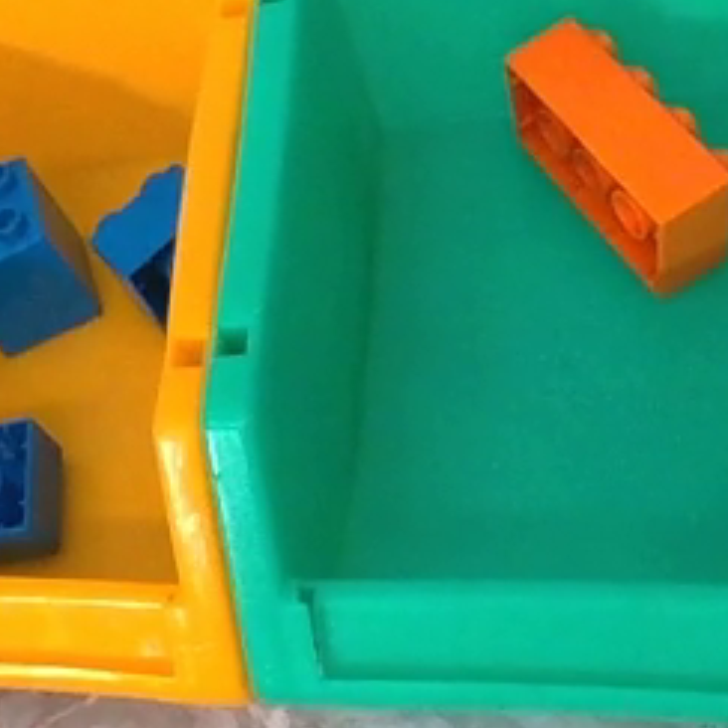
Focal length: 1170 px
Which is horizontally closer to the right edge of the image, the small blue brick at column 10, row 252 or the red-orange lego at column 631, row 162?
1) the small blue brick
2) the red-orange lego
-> 2
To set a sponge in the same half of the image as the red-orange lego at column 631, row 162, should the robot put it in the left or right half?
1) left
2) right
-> 2
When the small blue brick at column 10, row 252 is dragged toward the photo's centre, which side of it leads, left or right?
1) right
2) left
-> 1
